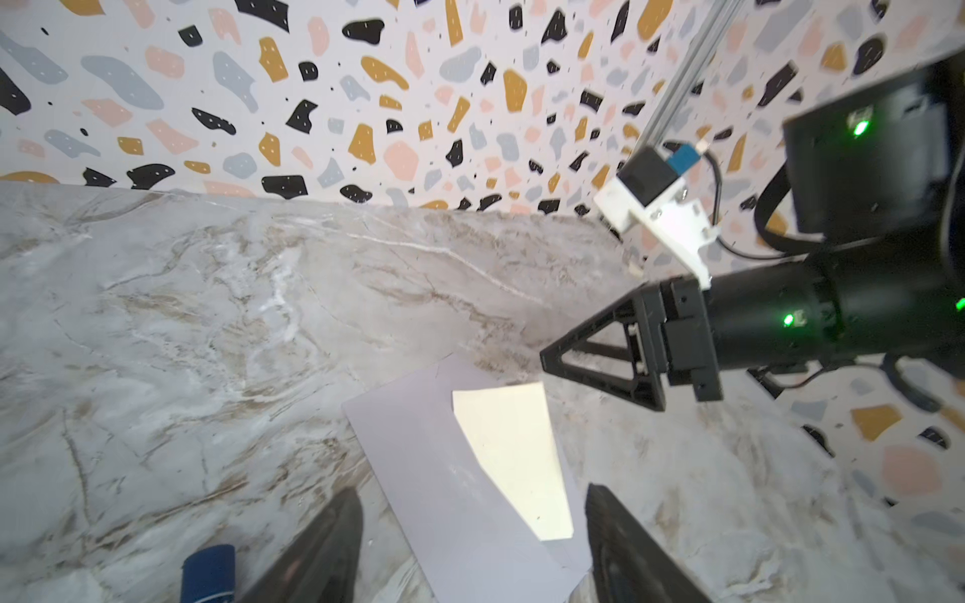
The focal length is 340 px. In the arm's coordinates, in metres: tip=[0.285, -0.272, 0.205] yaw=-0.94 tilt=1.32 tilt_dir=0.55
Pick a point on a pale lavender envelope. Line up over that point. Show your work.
Pale lavender envelope: pixel (484, 558)
Going straight down, the gripper lands: below the image
Error right in the image ≈ 0.071 m
Error up in the image ≈ 0.043 m
Image right, in the arm's axes = (cos(yaw), sin(yaw)) = (cos(-0.94), sin(-0.94)) = (0.590, -0.808)
Image up, in the arm's axes = (-sin(yaw), cos(yaw)) = (0.808, 0.590)
Move = error right × image right + error up × image up = 0.071 × (0.590, -0.808) + 0.043 × (0.808, 0.590) = (0.077, -0.032) m
Goal = tip + move = (0.285, -0.272) + (0.077, -0.032) = (0.362, -0.304) m
Distance to move = √(0.077² + (-0.032)²) = 0.083 m
Lined up before the move (within 0.02 m)? 0.083 ≥ 0.02, so no
